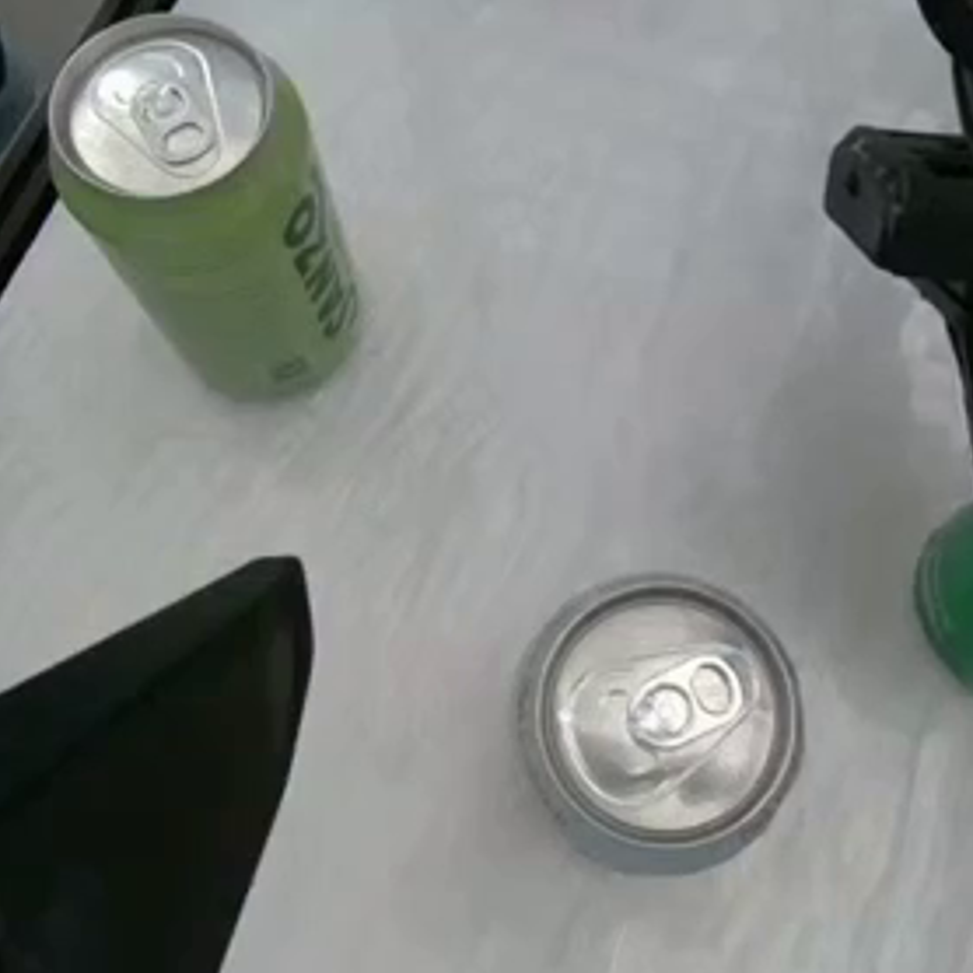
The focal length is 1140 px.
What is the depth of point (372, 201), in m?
0.418
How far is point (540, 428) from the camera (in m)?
0.392
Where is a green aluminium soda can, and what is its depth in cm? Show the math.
Location: (187, 173)
Edges: (119, 276), (310, 128)
Span in pixels = sqrt((310 - 119)^2 + (276 - 128)^2) = 242 px
True span ≈ 6.4 cm
Depth = focal length * true span / span in pixels = 1140 * 6.4 / 242 = 30.1 cm
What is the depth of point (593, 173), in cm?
42.7
